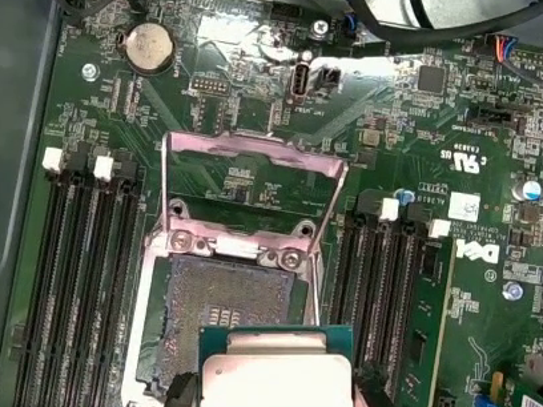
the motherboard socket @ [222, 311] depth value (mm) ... 223
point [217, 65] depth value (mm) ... 226
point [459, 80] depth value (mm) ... 234
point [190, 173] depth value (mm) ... 225
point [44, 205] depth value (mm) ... 218
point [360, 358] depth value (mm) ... 226
